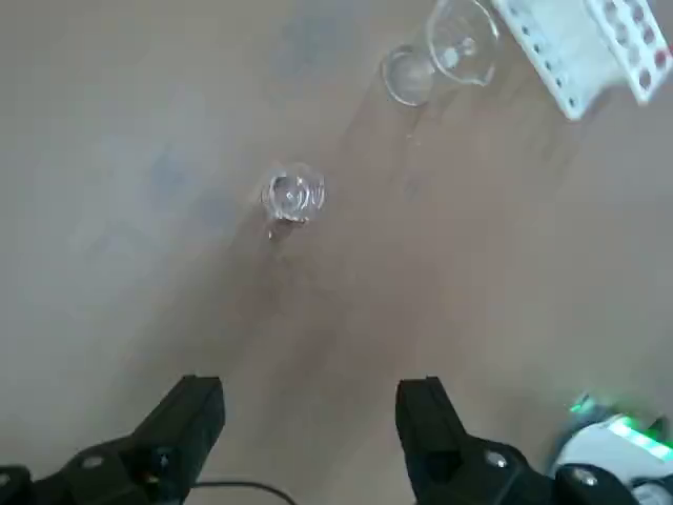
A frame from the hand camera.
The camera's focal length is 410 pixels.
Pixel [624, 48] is 9.7 cm above the table.
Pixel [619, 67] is 8.6 cm above the table.
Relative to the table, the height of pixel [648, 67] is 9.6 cm.
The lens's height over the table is 40.8 cm.
